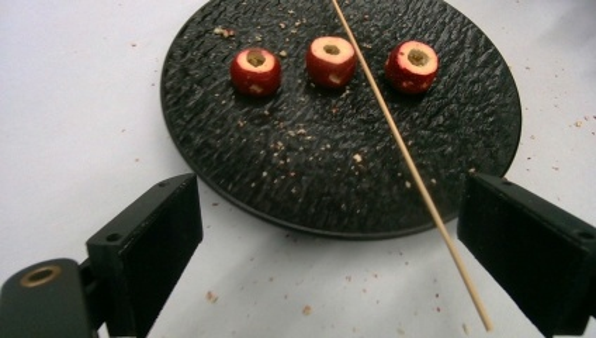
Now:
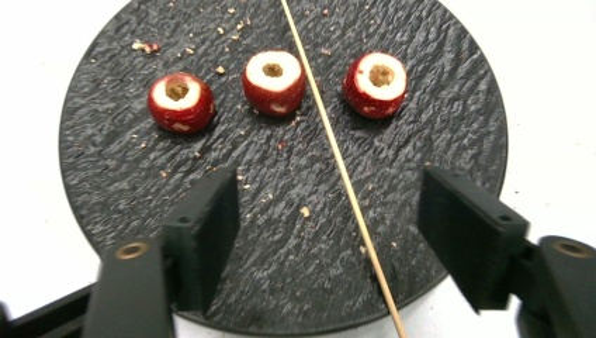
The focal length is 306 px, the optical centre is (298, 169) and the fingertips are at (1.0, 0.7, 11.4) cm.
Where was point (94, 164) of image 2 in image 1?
[187, 111]
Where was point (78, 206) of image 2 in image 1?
[177, 138]
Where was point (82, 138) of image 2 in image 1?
[177, 92]
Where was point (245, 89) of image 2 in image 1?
[309, 63]
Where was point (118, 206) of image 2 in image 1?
[207, 141]
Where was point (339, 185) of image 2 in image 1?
[384, 141]
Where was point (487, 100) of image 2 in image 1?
[501, 82]
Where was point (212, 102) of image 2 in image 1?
[280, 74]
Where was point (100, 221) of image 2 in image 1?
[194, 148]
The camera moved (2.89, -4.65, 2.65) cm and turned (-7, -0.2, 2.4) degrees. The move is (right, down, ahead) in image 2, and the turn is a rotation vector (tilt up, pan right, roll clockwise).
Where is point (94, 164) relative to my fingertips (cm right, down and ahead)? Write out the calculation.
In image 1: (187, 111)
Lens distortion: small
Without the rotation = (187, 111) rotated by (7, 0.2, -2.4) degrees = (182, 76)
Parallax in x = 182 - 94 = 88 px
Pixels from centre = 182 - 298 = -116 px
Depth = (focal length * move right - pixels from centre * move ahead) / parallax = (306 * 2.89 - (-116) * 2.65) / 88 = (884.34 - (-307.4)) / 88 = 1191.74 / 88 = 13.5 cm
Right of the camera = (x - centre x) * depth / focal length = (94 - 298) * 13.5 / 306 = -9.0 cm
Down from the camera = (y - centre y) * depth / focal length = (164 - 169) * 13.5 / 306 = -0.2 cm
From the fingertips = (right, down, depth) - fingertips = (-9.0, -0.2, 13.5) - (1.0, 0.7, 11.4) = (-10.0, -0.9, 2.1) cm
Would closing now pinch that exact spot? no
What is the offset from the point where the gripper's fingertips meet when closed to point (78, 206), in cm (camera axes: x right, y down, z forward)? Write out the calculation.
In image 1: (177, 138)
Lens distortion: small
Without the rotation = (177, 138) rotated by (7, 0.2, -2.4) degrees = (174, 105)
Parallax in y = 105 - 206 = -101 px
Pixels from centre = 105 - 169 = -64 px
Depth = (focal length * move down - pixels from centre * move ahead) / parallax = (306 * (-4.65) - (-64) * 2.65) / (-101) = (-1422.9 - (-169.6)) / (-101) = -1253.3 / (-101) = 12.4 cm
Right of the camera = (x - centre x) * depth / focal length = (78 - 298) * 12.4 / 306 = -8.9 cm
Down from the camera = (y - centre y) * depth / focal length = (206 - 169) * 12.4 / 306 = 1.5 cm
From the fingertips = (right, down, depth) - fingertips = (-8.9, 1.5, 12.4) - (1.0, 0.7, 11.4) = (-9.9, 0.8, 1.0) cm
Would closing now pinch that exact spot? no
